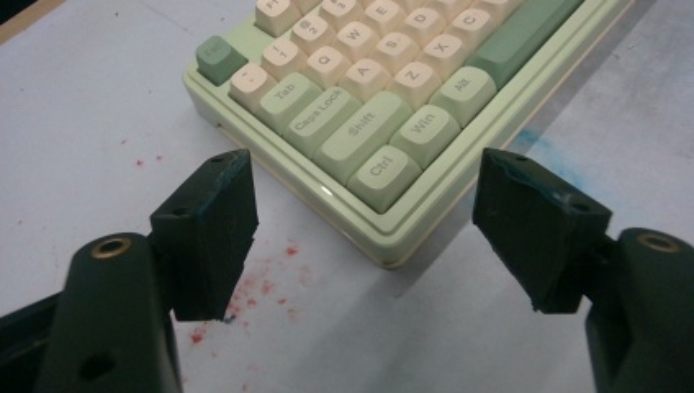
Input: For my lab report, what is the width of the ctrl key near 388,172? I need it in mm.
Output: That'd be about 23 mm.
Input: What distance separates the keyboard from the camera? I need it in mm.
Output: Roughly 146 mm from the viewpoint.
